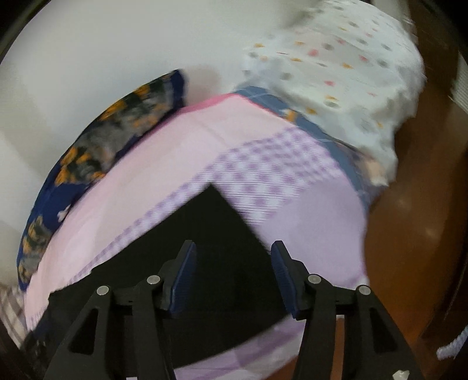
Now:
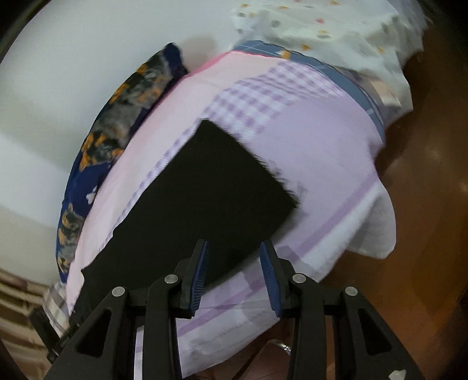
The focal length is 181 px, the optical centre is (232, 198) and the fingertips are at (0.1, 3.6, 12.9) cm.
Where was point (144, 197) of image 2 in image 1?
[132, 248]
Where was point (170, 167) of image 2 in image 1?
[166, 226]
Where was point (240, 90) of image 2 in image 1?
[249, 157]
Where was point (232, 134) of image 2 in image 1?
[239, 209]
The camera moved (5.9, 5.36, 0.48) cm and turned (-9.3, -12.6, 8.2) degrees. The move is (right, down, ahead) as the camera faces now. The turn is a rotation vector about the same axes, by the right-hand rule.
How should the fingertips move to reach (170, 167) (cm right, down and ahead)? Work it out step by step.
Match in image 1: (166, 226)
Lens distortion: small
Without the rotation = (166, 226) rotated by (9.3, 12.6, -8.2) degrees = (211, 201)
Parallax in x = 211 - 170 = 41 px
Pixels from centre = 211 - 232 = -21 px
Depth = (focal length * move right - pixels from centre * move ahead) / parallax = (181 * 5.9 - (-21) * 0.48) / 41 = (1067.9 - (-10.08)) / 41 = 1077.98 / 41 = 26.3 cm
Right of the camera: about -9.5 cm
Down from the camera: about -4.7 cm
From the fingertips = (right, down, depth) - fingertips = (-9.5, -4.7, 26.3) - (0.1, 3.6, 12.9) = (-9.6, -8.3, 13.4) cm
Is that point where the fingertips would close? no
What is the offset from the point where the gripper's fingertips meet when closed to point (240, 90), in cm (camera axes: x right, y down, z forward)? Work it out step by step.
Match in image 1: (249, 157)
Lens distortion: noticeable, but triangulation still works here
Without the rotation = (249, 157) rotated by (9.3, 12.6, -8.2) degrees = (284, 117)
Parallax in x = 284 - 240 = 44 px
Pixels from centre = 284 - 232 = 52 px
Depth = (focal length * move right - pixels from centre * move ahead) / parallax = (181 * 5.9 - 52 * 0.48) / 44 = (1067.9 - 24.96) / 44 = 1042.94 / 44 = 23.7 cm
Right of the camera: about 1.2 cm
Down from the camera: about -16.4 cm
From the fingertips = (right, down, depth) - fingertips = (1.2, -16.4, 23.7) - (0.1, 3.6, 12.9) = (1.1, -20.0, 10.8) cm
Is that point where the fingertips would close? no
